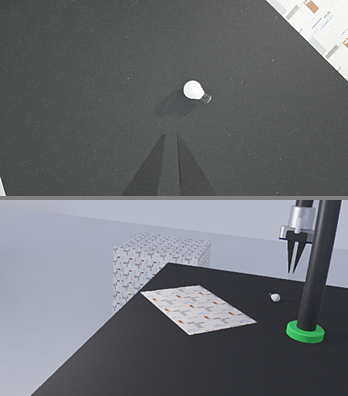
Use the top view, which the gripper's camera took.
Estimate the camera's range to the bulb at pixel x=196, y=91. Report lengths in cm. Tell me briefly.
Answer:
Roughly 17.1 centimeters.
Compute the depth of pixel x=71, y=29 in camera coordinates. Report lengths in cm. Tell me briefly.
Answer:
18.3 centimeters.
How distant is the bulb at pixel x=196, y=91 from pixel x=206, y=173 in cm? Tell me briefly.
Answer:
13.3 centimeters or so.
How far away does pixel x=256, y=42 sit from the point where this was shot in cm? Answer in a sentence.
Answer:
Pixel x=256, y=42 sits about 18.6 centimeters away.
